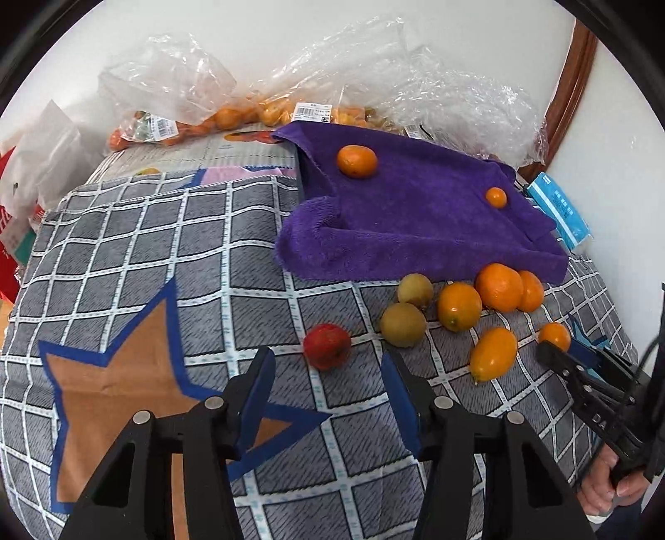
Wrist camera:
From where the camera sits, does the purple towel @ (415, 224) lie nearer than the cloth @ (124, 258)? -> No
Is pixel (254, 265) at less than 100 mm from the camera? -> No
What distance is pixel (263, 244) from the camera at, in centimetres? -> 17.2 cm
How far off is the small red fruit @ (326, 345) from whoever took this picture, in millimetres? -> 126 mm
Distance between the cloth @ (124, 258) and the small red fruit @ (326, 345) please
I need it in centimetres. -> 16.6 cm
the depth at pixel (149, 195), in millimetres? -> 193 mm
